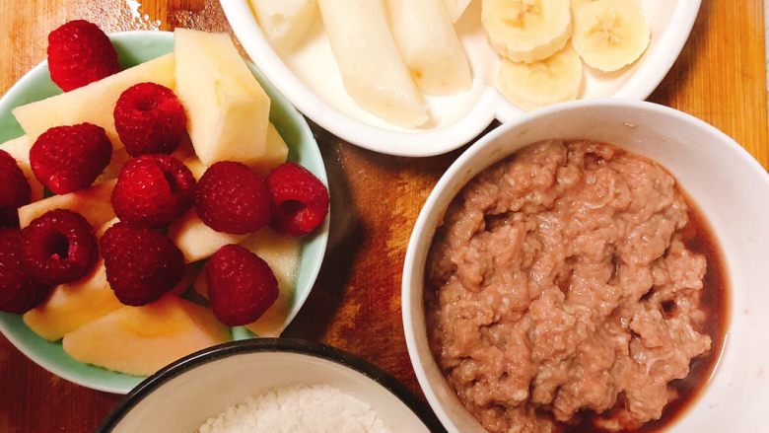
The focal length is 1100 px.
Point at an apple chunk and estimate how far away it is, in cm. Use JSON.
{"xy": [145, 336], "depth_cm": 34.3}
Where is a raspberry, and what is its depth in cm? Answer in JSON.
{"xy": [140, 262], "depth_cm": 32.9}
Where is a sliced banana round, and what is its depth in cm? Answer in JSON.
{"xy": [541, 80], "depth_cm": 35.9}
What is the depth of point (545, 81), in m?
0.36
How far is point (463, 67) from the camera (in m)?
0.36
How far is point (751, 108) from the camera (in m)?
0.38
